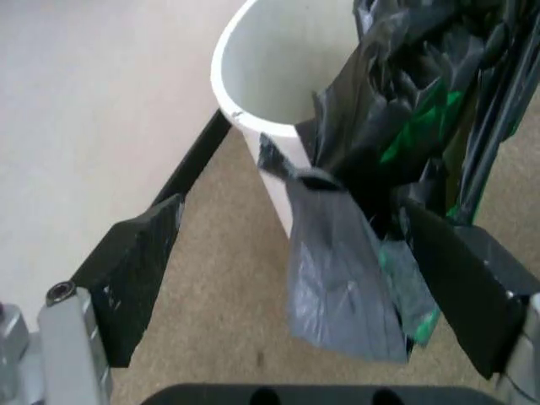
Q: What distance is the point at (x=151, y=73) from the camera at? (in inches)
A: Estimated at 20.0 in.
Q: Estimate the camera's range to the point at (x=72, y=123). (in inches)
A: Close to 16.6 in.
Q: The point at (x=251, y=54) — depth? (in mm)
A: The point at (x=251, y=54) sits about 337 mm away.
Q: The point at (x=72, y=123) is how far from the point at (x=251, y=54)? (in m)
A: Around 0.300 m, point to point.
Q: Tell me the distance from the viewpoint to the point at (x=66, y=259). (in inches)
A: The depth is 17.8 in.
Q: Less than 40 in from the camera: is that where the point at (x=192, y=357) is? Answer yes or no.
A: yes
